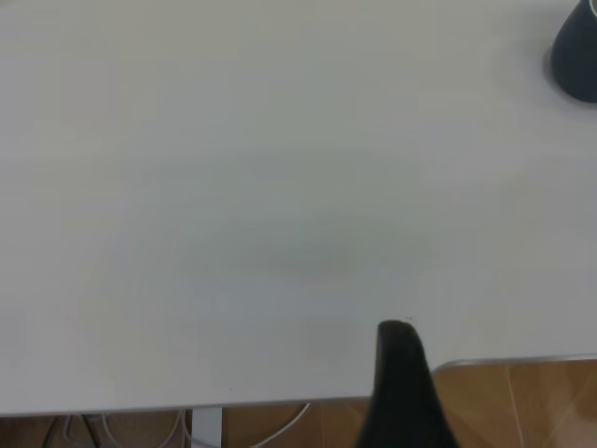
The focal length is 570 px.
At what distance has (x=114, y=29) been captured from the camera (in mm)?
598

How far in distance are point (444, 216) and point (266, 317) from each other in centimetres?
18.1

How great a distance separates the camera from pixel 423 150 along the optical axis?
53.5cm

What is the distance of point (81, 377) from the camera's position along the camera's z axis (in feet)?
1.484

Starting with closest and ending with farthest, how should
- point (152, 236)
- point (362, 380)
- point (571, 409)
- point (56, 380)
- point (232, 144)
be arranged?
point (362, 380) < point (56, 380) < point (152, 236) < point (232, 144) < point (571, 409)

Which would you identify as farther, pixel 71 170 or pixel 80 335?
pixel 71 170

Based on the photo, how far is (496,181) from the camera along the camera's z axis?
0.521m

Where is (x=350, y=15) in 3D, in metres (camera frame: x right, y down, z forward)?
(0.048, -0.227, 0.605)

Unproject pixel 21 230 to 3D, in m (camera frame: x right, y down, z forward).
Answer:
(-0.247, -0.001, 0.505)

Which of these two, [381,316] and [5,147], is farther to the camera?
[5,147]

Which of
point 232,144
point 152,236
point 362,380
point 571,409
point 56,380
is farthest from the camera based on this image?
point 571,409

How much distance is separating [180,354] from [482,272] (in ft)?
0.850

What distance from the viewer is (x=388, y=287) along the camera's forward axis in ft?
1.576

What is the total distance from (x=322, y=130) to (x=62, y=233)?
0.253 m

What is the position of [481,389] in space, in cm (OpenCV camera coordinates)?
(38.4, 34.6, 125.2)

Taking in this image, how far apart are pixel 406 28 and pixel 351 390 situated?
56.1 centimetres

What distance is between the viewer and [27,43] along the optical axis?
59.1cm

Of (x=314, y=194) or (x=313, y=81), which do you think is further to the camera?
(x=313, y=81)

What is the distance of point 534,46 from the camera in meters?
0.585

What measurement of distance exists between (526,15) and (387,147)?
0.222 metres

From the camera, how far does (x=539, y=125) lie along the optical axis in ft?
1.790

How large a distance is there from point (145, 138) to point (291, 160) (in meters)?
0.141

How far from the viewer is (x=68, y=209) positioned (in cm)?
51.3
